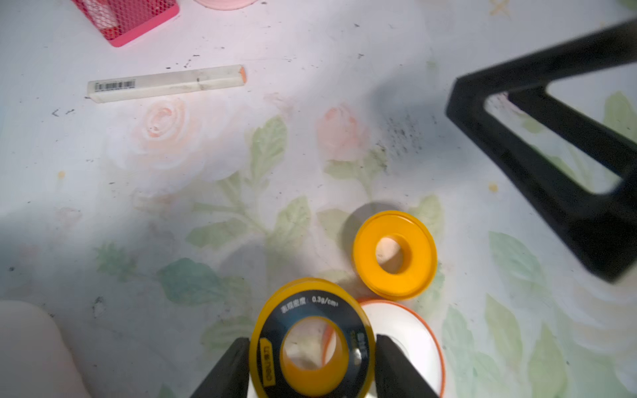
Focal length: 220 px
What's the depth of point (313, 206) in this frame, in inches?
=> It's about 6.7 inches away.
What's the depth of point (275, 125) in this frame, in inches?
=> It's about 7.2 inches away.
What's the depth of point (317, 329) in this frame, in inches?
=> It's about 6.1 inches away.
